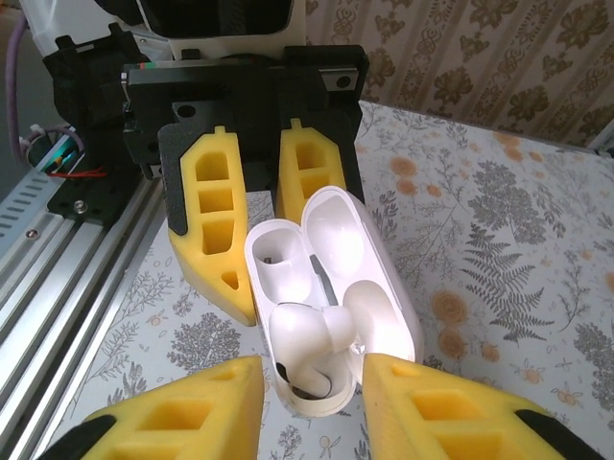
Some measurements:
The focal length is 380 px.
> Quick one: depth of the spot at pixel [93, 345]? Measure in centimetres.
32.1
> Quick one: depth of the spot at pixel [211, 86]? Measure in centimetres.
14.2
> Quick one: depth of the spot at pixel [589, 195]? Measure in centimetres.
55.7
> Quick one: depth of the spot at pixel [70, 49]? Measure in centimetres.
31.4
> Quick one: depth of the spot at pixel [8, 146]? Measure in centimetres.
43.9
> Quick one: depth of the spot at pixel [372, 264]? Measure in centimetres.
10.0
